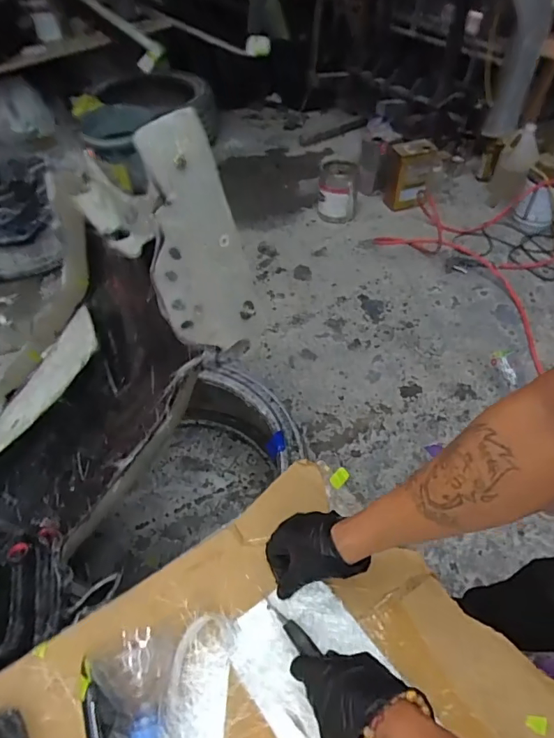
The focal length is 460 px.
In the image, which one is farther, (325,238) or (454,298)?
(325,238)

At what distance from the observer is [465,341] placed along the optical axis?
1.516 meters

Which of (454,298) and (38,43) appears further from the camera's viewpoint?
(38,43)

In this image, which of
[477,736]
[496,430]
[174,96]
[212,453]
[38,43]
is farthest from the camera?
[174,96]

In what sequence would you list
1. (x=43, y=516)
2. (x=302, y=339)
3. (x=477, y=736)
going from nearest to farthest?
(x=477, y=736) → (x=43, y=516) → (x=302, y=339)

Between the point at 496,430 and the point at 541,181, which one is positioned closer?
the point at 496,430

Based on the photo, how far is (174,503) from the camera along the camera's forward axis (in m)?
1.190

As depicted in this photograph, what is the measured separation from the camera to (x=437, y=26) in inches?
91.17

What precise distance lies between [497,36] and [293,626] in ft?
8.740

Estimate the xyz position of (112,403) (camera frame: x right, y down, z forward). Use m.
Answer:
(-0.287, 0.060, 0.811)

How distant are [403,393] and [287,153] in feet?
5.095

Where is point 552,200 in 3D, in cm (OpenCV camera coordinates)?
(113.5, -69.3, 190.9)

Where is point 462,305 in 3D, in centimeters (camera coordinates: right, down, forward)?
(65.6, -22.5, 163.7)

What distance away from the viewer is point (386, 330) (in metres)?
1.555

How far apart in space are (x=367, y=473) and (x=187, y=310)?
93.0 centimetres

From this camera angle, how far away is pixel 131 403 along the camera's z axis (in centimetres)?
77.4

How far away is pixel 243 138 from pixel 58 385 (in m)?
2.059

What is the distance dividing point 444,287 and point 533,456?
1.474m

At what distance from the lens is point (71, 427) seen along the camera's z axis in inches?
33.86

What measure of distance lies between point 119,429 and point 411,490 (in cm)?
55.0

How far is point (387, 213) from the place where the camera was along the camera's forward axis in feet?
6.526

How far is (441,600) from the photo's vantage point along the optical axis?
0.532 m

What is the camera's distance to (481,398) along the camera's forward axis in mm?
1373
